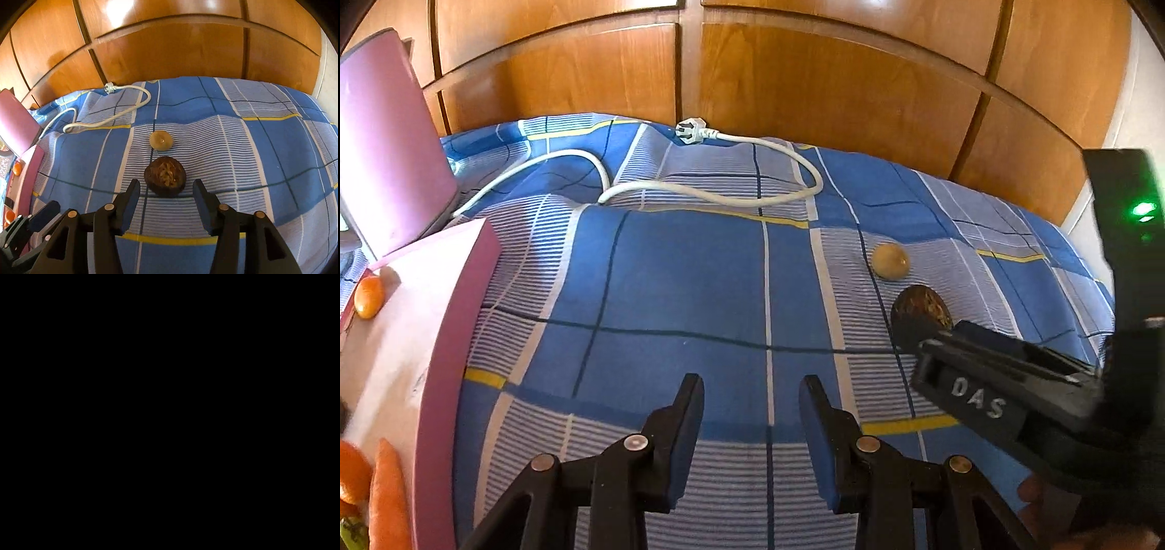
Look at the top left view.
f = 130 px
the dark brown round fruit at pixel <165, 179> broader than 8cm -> Nope.
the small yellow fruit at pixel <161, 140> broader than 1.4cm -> Yep.
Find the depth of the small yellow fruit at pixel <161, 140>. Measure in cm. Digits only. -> 14.9
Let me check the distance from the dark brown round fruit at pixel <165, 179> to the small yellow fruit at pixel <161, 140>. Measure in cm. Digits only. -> 4.9
